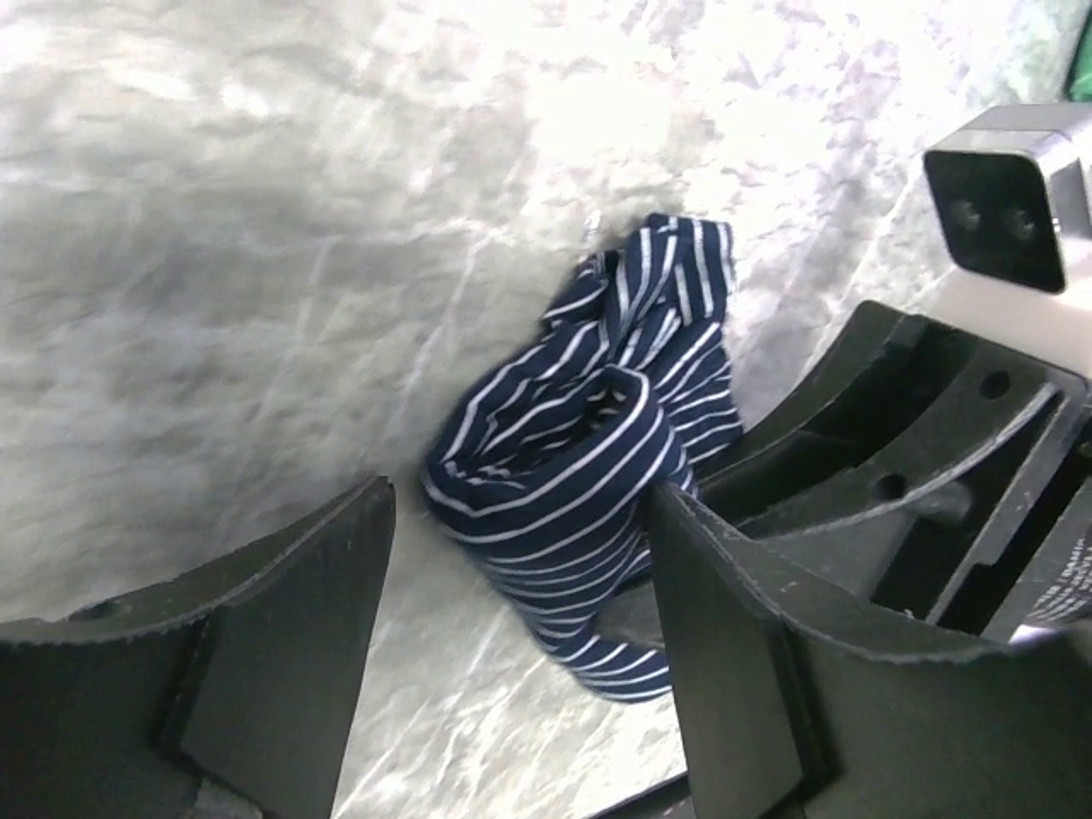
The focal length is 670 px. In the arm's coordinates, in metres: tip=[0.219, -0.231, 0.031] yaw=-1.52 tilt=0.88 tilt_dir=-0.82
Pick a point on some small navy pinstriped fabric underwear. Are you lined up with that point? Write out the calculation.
Small navy pinstriped fabric underwear: at (563, 545)
Going straight down, the gripper lands at: (517, 493)
Offset right in the picture ≈ 0.006 m
Offset up in the picture ≈ -0.012 m
Picture right, in the arm's axes = (cos(yaw), sin(yaw)) = (cos(-1.52), sin(-1.52)) = (0.051, -0.999)
Picture up, in the arm's axes = (-sin(yaw), cos(yaw)) = (0.999, 0.051)
Move = offset right · picture right + offset up · picture up = 0.006 · (0.051, -0.999) + (-0.012) · (0.999, 0.051) = (-0.012, -0.007) m
Goal = tip + move = (0.219, -0.231) + (-0.012, -0.007) = (0.207, -0.238) m
Length of the move = √((-0.012)² + (-0.007)²) = 0.014 m
Lined up (within 0.02 m)? 0.014 < 0.02, so yes
